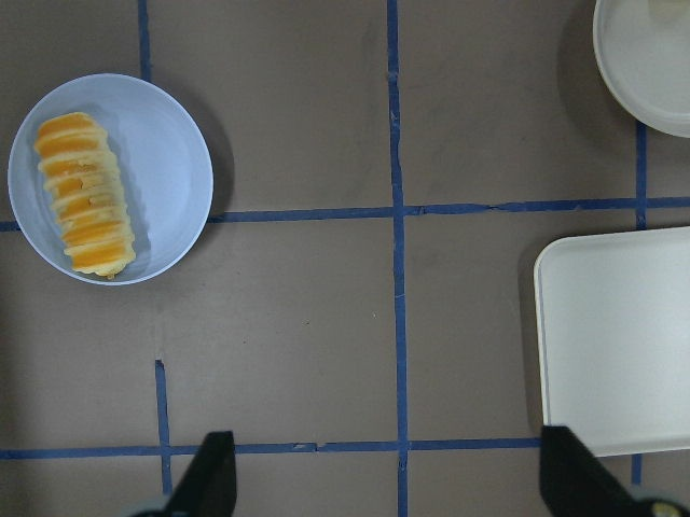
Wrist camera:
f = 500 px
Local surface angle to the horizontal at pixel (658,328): 0°
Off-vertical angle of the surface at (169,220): 82°
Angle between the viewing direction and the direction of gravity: 4°
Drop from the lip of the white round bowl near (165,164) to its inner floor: 0.023 m
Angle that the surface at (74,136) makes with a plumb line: 66°
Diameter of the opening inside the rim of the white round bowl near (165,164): 0.189 m
